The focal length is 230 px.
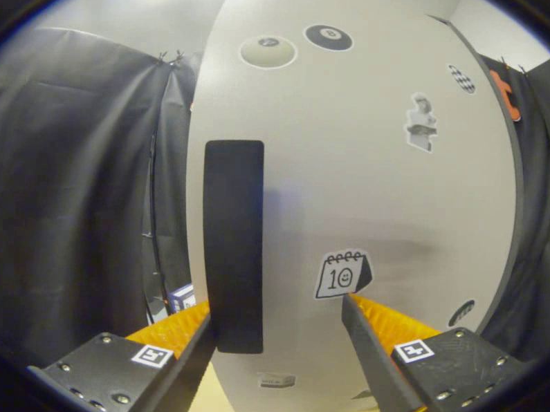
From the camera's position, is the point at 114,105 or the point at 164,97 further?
the point at 164,97

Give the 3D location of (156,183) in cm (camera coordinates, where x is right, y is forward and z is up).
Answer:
(-48.3, 83.5, 10.7)

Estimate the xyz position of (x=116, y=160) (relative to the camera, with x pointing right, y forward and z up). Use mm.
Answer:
(-605, 696, 201)

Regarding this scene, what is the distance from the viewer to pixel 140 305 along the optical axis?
774 mm

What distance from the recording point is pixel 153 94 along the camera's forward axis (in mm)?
789

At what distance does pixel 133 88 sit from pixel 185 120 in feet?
1.095

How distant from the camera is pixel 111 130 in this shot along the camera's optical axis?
654 millimetres

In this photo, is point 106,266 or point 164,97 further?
point 164,97

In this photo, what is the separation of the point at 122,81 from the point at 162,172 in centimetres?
52.2

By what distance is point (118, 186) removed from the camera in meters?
0.716

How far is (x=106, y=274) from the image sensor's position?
26.05 inches

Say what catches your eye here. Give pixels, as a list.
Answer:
- calendar sticker [343, 274]
- white cabinet door [362, 189]

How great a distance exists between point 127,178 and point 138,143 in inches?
6.60

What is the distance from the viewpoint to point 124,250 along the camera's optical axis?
747mm

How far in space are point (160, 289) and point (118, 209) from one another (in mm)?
434

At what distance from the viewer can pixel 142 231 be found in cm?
84.1

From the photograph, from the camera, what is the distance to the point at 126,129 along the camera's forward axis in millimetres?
713
